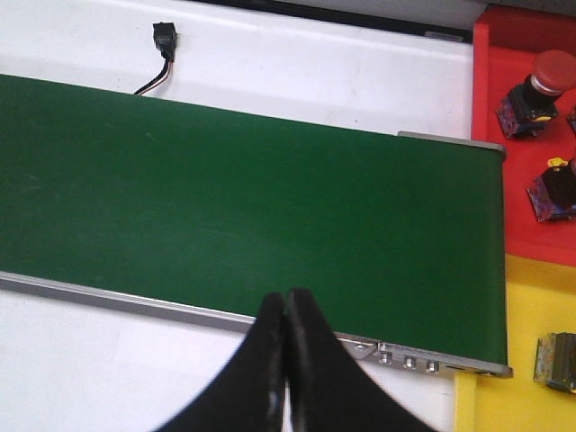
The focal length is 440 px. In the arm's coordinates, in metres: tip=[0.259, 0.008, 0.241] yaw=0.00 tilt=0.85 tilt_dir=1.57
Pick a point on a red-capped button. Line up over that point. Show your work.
Red-capped button: at (554, 67)
Where the gripper would land: (297, 391)
Offset right in the picture ≈ 0.203 m
Offset up in the picture ≈ 0.224 m
Picture right, in the arm's axes = (cos(yaw), sin(yaw)) = (cos(0.00), sin(0.00)) = (1.000, 0.000)
Picture up, in the arm's axes = (-sin(yaw), cos(yaw)) = (0.000, 1.000)
Move = offset right * picture right + offset up * picture up = 0.203 * (1.000, 0.000) + 0.224 * (0.000, 1.000) = (0.203, 0.224) m
New position = tip + move = (0.259, 0.008) + (0.203, 0.224) = (0.462, 0.232) m
Length of the move = sqrt(0.203^2 + 0.224^2) = 0.302 m
Lined up before the move (within 0.02 m)? 0.302 >= 0.02, so no
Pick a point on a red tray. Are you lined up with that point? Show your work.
Red tray: at (510, 35)
Where the gripper would land: (297, 391)
Offset right in the picture ≈ 0.216 m
Offset up in the picture ≈ 0.320 m
Picture right, in the arm's axes = (cos(yaw), sin(yaw)) = (cos(0.00), sin(0.00)) = (1.000, 0.000)
Picture up, in the arm's axes = (-sin(yaw), cos(yaw)) = (0.000, 1.000)
Move = offset right * picture right + offset up * picture up = 0.216 * (1.000, 0.000) + 0.320 * (0.000, 1.000) = (0.216, 0.320) m
New position = tip + move = (0.259, 0.008) + (0.216, 0.320) = (0.475, 0.328) m
Length of the move = sqrt(0.216^2 + 0.320^2) = 0.386 m
Lined up (within 0.02 m)? 0.386 >= 0.02, so no
